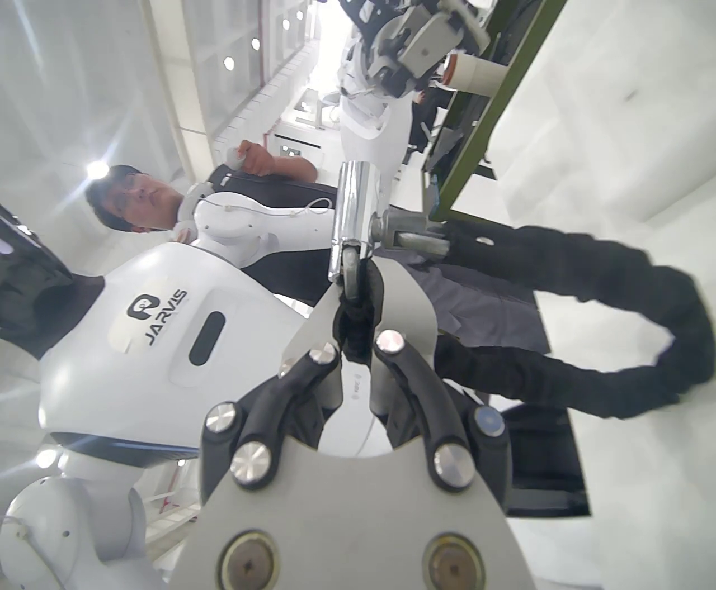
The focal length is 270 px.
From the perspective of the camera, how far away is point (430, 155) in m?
1.03

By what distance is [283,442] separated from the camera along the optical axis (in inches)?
2.47

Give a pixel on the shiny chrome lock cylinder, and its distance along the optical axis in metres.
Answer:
(352,218), 0.108 metres

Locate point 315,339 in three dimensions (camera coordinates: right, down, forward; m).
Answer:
(-0.014, 0.019, 0.092)

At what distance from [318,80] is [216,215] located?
7492 mm

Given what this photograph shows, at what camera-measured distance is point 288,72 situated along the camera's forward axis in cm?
582.8

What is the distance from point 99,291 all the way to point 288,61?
7.82 m

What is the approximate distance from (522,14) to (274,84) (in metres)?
6.70

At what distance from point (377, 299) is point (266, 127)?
704.1 centimetres

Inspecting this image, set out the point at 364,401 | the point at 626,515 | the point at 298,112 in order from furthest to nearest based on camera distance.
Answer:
the point at 298,112 > the point at 364,401 > the point at 626,515

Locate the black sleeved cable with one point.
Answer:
[587,329]

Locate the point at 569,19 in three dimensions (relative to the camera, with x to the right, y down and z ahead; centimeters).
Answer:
(31.9, -40.0, 35.7)

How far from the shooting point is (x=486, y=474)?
5.8cm

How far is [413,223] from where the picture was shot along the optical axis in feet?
0.39

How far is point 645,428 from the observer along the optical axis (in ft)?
0.63

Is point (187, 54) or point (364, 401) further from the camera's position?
point (187, 54)

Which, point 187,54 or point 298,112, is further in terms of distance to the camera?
point 298,112

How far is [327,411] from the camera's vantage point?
85mm

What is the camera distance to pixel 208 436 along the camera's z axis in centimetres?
6.6
